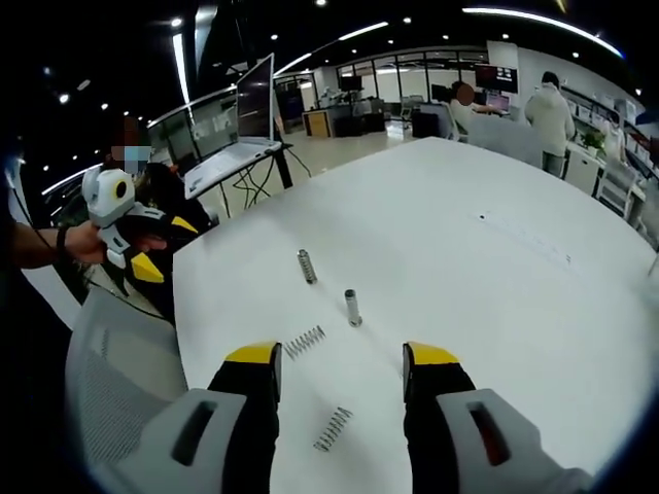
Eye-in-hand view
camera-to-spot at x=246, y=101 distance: 512mm
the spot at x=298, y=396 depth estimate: 197mm
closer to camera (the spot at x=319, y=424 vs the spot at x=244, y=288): the spot at x=319, y=424
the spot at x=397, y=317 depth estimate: 256mm
